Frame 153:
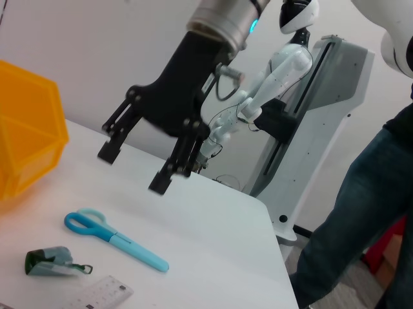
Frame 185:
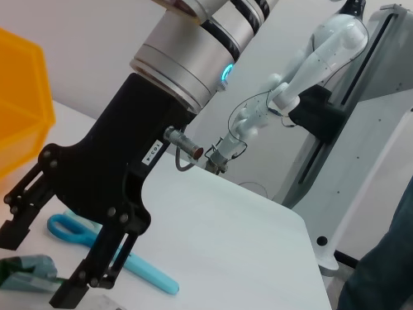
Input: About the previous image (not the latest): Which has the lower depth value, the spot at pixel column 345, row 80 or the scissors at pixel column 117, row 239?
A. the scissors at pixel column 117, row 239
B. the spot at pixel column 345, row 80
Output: A
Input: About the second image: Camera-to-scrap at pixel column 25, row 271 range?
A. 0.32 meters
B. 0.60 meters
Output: A
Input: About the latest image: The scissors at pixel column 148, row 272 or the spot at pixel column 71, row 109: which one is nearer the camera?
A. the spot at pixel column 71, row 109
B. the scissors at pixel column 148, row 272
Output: B
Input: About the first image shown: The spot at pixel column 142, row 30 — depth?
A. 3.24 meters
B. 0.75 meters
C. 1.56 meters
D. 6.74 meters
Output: B
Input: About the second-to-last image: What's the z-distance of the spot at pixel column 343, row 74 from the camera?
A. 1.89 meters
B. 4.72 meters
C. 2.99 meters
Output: A
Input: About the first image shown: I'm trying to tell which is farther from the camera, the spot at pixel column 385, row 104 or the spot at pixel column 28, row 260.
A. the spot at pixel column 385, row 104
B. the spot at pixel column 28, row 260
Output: A
